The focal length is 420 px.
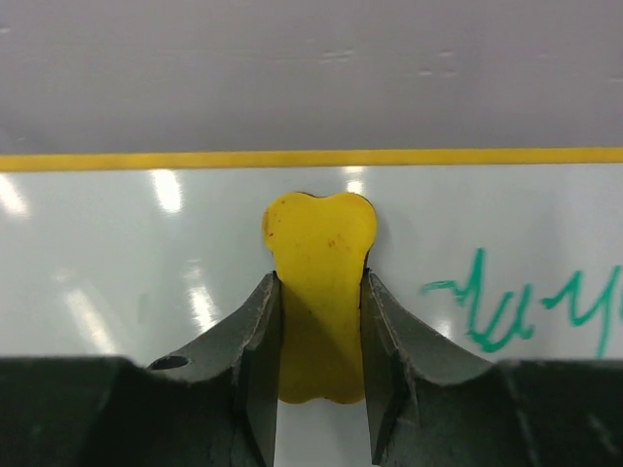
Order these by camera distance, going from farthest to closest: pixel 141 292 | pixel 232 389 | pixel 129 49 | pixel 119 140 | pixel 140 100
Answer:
pixel 119 140 → pixel 140 100 → pixel 129 49 → pixel 141 292 → pixel 232 389

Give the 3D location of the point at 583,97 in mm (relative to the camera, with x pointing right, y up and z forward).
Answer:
(166, 83, 248)

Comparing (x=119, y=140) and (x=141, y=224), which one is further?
(x=119, y=140)

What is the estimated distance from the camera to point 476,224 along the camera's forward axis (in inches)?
6.18

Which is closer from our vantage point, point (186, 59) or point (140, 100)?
point (186, 59)

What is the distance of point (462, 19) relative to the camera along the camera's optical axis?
21.3cm

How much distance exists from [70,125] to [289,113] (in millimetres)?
138

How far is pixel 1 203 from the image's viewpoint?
0.501 feet

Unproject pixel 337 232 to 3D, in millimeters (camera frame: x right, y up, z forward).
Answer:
(9, 0, 138)

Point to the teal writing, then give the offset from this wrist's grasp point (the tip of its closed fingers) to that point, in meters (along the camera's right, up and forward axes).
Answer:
(573, 318), offset (0.099, -0.016, 0.011)

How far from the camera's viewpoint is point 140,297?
158 millimetres

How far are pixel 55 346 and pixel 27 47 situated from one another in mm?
168

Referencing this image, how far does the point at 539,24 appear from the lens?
21.4 centimetres

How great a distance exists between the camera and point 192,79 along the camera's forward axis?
0.794ft

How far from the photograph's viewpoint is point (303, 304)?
137 millimetres

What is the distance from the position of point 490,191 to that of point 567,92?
5.57 inches

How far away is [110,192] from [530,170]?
15.5 cm

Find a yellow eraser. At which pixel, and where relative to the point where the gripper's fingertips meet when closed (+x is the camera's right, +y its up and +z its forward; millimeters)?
(321, 229), offset (-1, 19, -11)

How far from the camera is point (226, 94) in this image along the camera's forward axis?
25.0 centimetres

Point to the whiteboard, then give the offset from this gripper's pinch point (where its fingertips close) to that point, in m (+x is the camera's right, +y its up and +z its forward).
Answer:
(92, 253), offset (-0.084, 0.010, 0.007)
